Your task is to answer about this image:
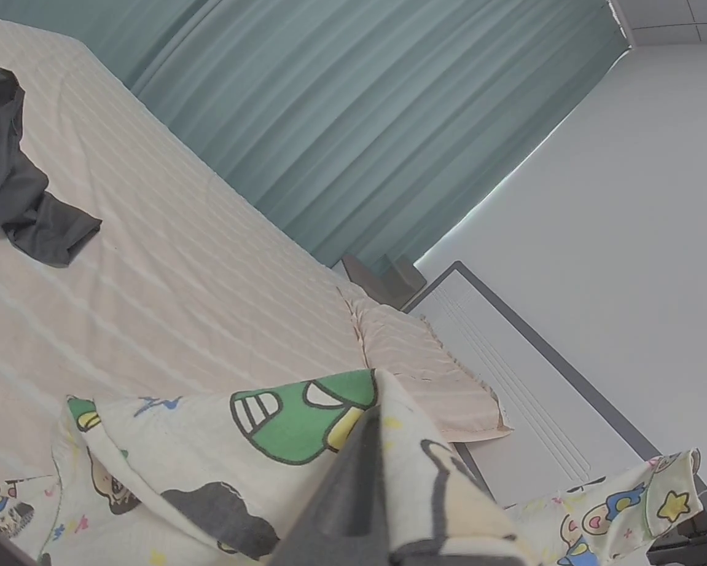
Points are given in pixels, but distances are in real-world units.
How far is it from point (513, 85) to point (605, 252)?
113.6 cm

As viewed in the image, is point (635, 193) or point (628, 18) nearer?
point (635, 193)

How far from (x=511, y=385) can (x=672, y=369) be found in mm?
498

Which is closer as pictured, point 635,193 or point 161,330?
point 161,330

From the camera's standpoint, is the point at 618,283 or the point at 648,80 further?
the point at 648,80

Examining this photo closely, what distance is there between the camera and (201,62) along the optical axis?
120.8 cm

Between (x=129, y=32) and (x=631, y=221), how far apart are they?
2.33 metres

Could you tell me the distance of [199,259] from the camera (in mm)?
703

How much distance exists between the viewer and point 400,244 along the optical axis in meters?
1.85

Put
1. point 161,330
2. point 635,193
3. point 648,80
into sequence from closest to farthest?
1. point 161,330
2. point 635,193
3. point 648,80

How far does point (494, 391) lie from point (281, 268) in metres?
0.82

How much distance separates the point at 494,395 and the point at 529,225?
82.1 cm

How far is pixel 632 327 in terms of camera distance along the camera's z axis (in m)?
0.73

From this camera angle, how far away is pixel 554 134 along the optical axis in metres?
1.56

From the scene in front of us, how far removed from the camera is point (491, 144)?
1.61 metres

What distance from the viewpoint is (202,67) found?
121.9 cm

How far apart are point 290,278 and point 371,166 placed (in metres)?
0.85

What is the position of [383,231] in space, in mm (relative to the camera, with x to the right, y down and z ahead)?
(169, -289, 1788)

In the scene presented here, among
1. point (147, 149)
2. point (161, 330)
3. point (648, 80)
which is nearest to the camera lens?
point (161, 330)

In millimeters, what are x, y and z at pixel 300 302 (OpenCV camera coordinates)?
(-161, 60, 963)

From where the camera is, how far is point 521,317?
1093 millimetres

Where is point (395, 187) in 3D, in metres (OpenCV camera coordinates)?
(0.221, -0.515, 1.662)

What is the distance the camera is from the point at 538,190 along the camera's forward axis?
1.41 metres
